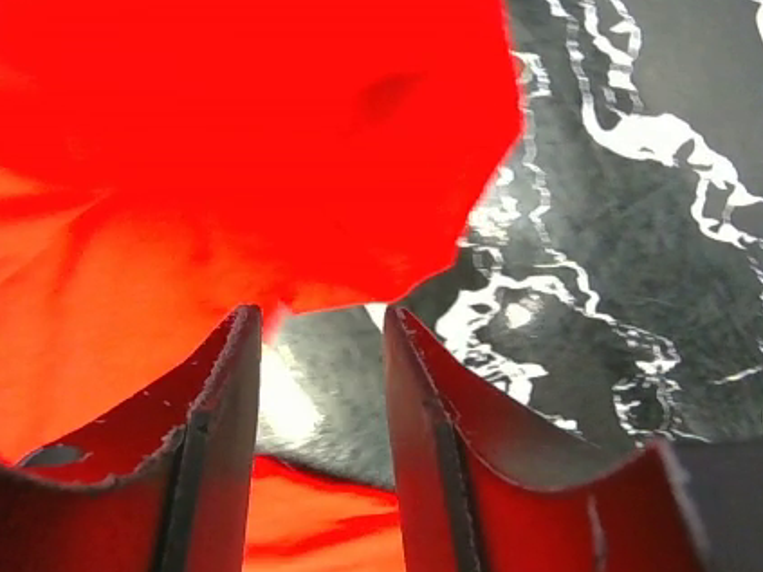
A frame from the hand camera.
- If the gripper were to line up with the red cloth near (x=114, y=67), would it shift left or right?
- left
- How far should I advance the hand so its fingertips are level with the red cloth near (x=114, y=67), in centimeters?
- approx. 9.1 cm
